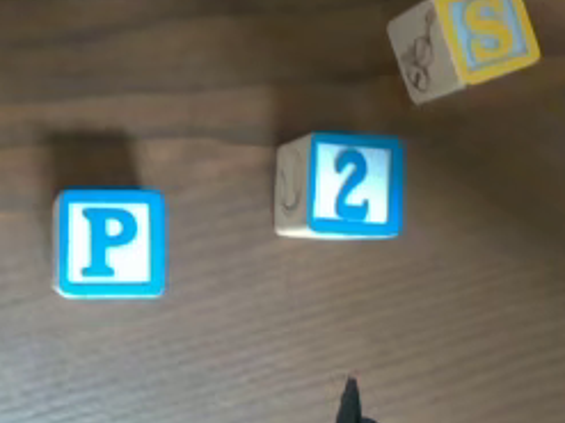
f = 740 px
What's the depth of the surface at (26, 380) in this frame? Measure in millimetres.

I'd say 220 mm.

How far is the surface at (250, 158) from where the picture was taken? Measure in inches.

Close to 9.8 in.

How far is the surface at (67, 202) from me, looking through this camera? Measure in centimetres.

Roughly 19.8 cm from the viewpoint.

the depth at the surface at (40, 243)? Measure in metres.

Depth: 0.224 m.

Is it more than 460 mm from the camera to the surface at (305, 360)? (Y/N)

N

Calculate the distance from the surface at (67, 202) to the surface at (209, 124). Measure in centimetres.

Around 6.4 cm.

